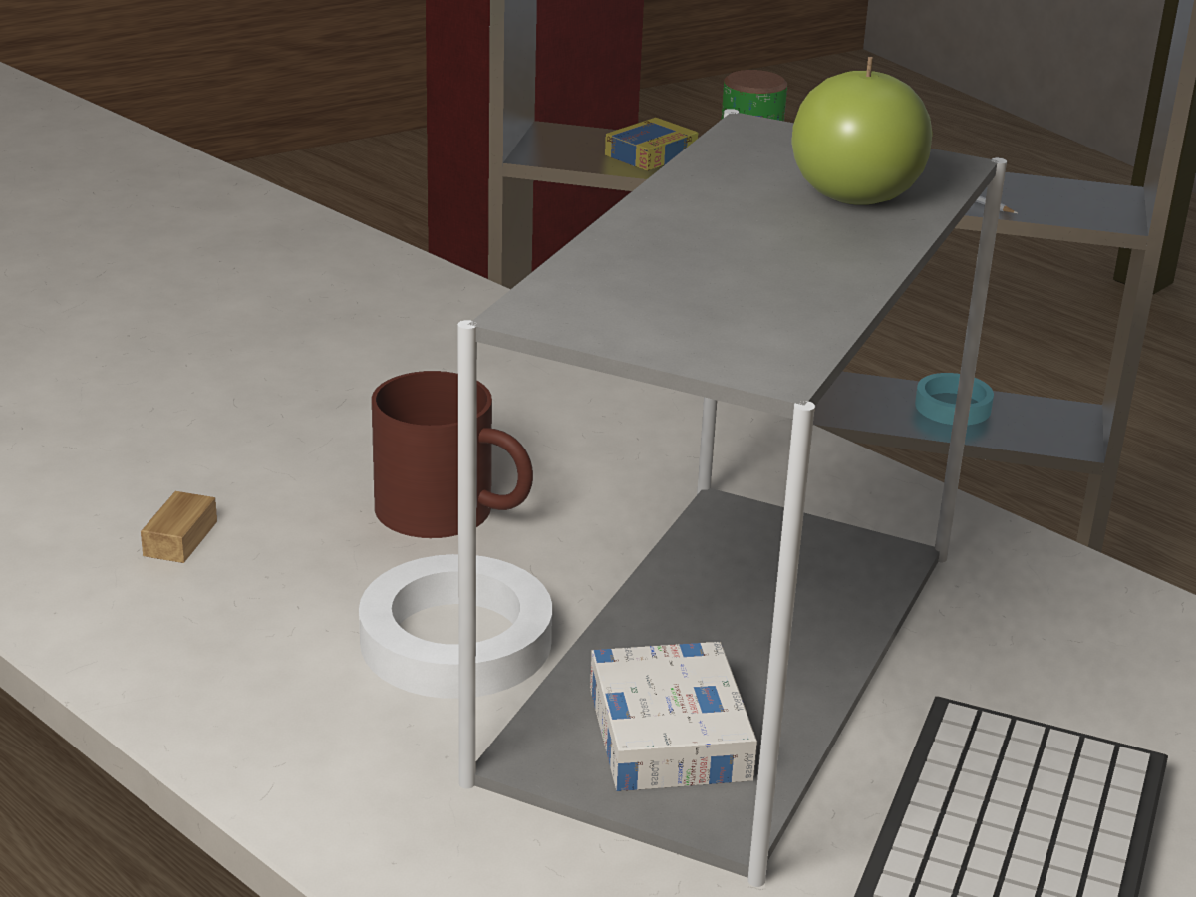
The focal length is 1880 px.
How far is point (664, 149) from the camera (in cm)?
222.4
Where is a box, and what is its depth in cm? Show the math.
Pixel: (671, 717)
Edges: (598, 721), (745, 709)
Size in pixels = sqrt((745 - 598)**2 + (721 - 709)**2) = 147 px
Actual size ~ 7.9 cm
Depth = focal length * actual size / size in pixels = 1880 * 7.9 / 147 = 101.0 cm
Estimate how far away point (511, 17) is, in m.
2.17
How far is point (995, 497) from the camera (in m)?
2.77
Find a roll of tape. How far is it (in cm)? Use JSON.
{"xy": [439, 660], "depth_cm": 106.4}
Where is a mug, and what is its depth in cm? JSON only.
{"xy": [432, 455], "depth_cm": 118.9}
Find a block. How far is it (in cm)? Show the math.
Pixel: (178, 526)
Edges: (158, 510), (199, 543)
Size in pixels = sqrt((199 - 158)**2 + (543 - 510)**2) = 53 px
Actual size ~ 3.4 cm
Depth = focal length * actual size / size in pixels = 1880 * 3.4 / 53 = 120.6 cm
